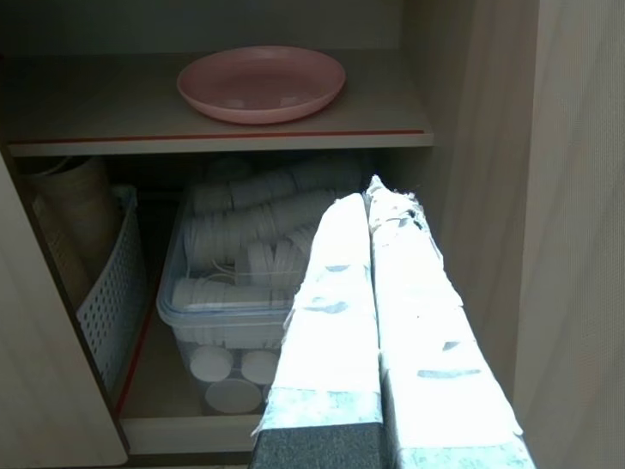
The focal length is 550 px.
- the pink dish at pixel <260, 82> → the white perforated basket at pixel <114, 306> length: 398 mm
- distance from camera to the pink dish at pixel <260, 82>: 707 mm
- the white perforated basket at pixel <114, 306> camera range: 831 mm
- 3D dist the spot at pixel <15, 390> to the spot at pixel <30, 444>: 126 mm
- depth separation the spot at pixel <523, 62> to the spot at pixel <61, 233>: 438 mm
